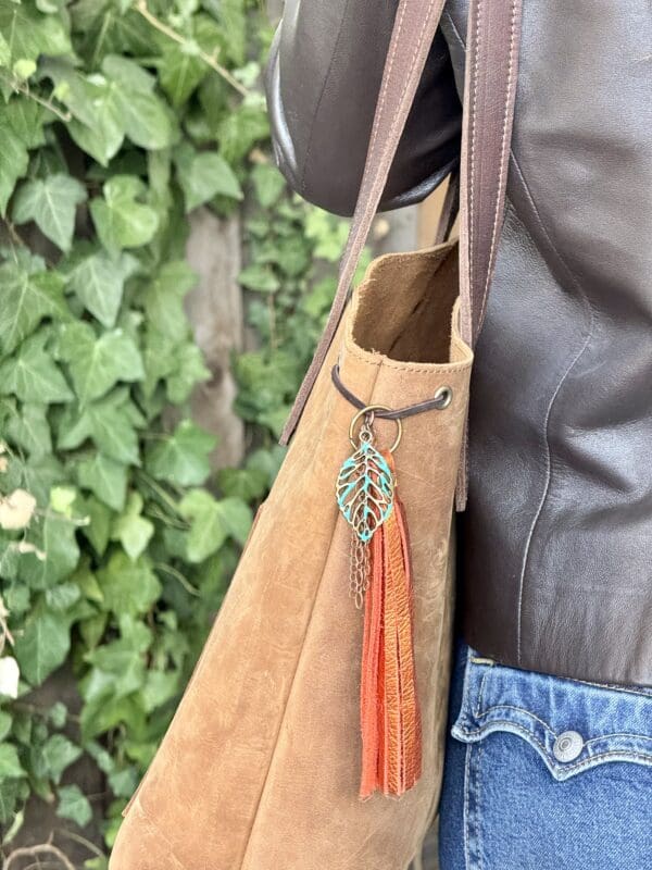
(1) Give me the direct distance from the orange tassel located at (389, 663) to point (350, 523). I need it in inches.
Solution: 2.6
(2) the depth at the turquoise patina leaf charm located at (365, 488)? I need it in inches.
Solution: 22.7
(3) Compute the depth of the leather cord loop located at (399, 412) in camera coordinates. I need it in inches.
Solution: 22.5
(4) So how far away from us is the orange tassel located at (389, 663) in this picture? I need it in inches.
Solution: 23.2
